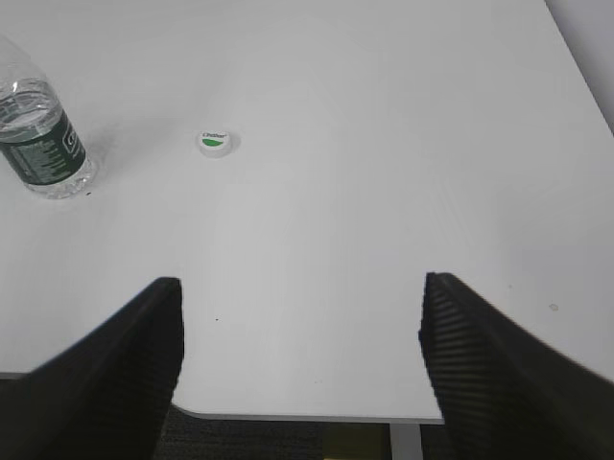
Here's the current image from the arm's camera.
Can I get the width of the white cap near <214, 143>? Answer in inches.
Best guess: 1.2 inches.
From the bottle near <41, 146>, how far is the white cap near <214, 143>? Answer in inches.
It comes to 5.6 inches.
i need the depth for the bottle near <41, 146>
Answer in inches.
It's 14.5 inches away.
